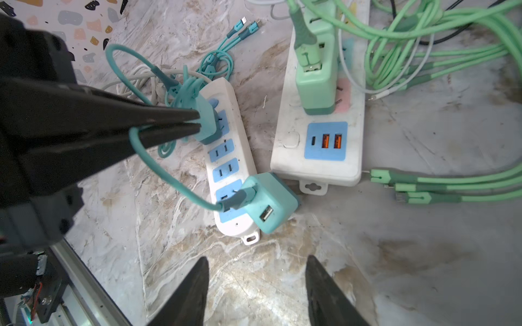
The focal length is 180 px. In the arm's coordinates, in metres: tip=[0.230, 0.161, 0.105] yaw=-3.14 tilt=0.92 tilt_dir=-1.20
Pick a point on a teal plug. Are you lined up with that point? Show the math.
Teal plug: at (274, 203)
Spot straight below the gripper: (299, 254)
Offset right in the image ~ -0.001 m
Offset up in the image ~ 0.035 m
Image right, in the arm's axes = (cos(yaw), sin(yaw)) = (cos(-3.14), sin(-3.14)) = (-1.000, -0.002)
Image up, in the arm's axes = (-sin(yaw), cos(yaw)) = (0.002, -1.000)
Move = offset right * image right + offset up * image up = -0.001 * (-1.000, -0.002) + 0.035 * (0.002, -1.000) = (0.001, -0.035) m
New position = tip + move = (0.230, 0.161) + (0.001, -0.035) = (0.231, 0.126) m
Length of the move = sqrt(0.001**2 + (-0.035)**2) = 0.035 m
Lined up (within 0.02 m)? 0.035 >= 0.02, so no
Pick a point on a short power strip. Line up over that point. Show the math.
Short power strip: at (229, 160)
Spot straight below the gripper: (299, 254)
Offset right in the image ~ -0.065 m
Offset up in the image ~ 0.088 m
Image right, in the arm's axes = (cos(yaw), sin(yaw)) = (cos(-3.14), sin(-3.14)) = (-1.000, -0.002)
Image up, in the arm's axes = (-sin(yaw), cos(yaw)) = (0.002, -1.000)
Move = offset right * image right + offset up * image up = -0.065 * (-1.000, -0.002) + 0.088 * (0.002, -1.000) = (0.065, -0.088) m
New position = tip + move = (0.230, 0.161) + (0.065, -0.088) = (0.295, 0.073) m
Length of the move = sqrt(0.065**2 + (-0.088)**2) = 0.109 m
Already lined up (within 0.02 m)? 0.109 >= 0.02, so no
